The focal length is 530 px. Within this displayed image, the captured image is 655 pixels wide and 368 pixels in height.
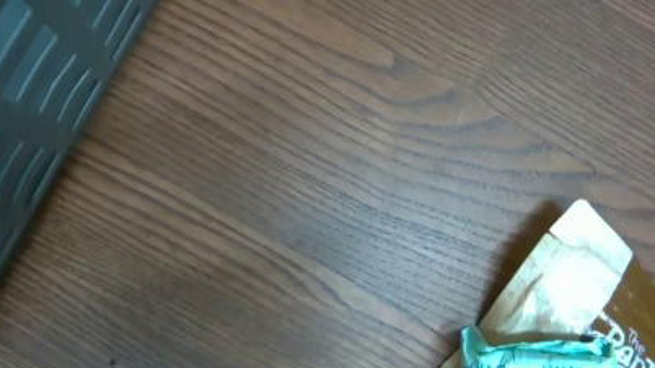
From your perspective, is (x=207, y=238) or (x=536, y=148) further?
(x=536, y=148)

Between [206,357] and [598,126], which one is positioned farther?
[598,126]

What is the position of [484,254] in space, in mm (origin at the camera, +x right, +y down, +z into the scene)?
(87, 40, 294)

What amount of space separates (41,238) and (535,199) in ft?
0.881

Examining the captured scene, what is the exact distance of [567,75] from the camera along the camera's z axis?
1.014 feet

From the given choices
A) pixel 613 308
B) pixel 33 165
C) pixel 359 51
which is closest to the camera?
pixel 33 165

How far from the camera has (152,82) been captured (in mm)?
284

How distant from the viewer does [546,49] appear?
0.309 meters

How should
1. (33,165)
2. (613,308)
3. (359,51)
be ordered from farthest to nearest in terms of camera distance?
(359,51), (613,308), (33,165)

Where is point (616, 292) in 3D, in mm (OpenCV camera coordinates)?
(147, 55, 268)

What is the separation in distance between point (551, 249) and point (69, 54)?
240mm

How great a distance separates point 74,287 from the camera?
0.270m

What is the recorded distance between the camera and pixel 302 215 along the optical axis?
286 mm

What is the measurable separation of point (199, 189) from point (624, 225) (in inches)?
9.49

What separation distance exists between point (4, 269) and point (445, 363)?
0.782ft

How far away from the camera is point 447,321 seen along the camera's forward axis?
289 millimetres

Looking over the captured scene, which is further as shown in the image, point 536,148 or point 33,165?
point 536,148

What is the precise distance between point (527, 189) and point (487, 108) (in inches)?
2.01

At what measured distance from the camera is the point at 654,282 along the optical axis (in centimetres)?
28.6

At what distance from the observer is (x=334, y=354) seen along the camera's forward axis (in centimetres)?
28.1

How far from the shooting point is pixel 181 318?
27.5cm

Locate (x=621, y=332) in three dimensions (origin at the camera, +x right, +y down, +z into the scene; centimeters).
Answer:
(14.6, 7.4, 25.9)

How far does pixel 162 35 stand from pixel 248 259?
0.423 feet
